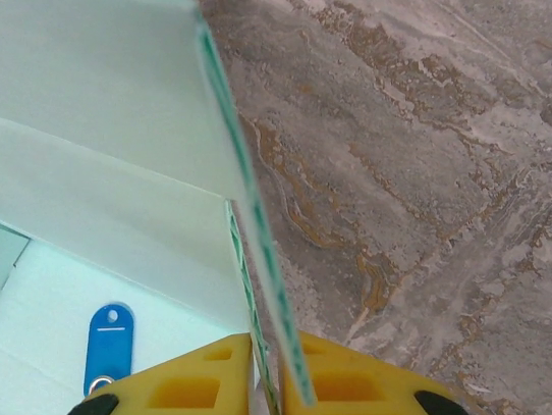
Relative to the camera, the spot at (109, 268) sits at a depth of 20.0 centimetres.
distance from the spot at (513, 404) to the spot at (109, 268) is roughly 20.9 centimetres
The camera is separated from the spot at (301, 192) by 22.5 centimetres.
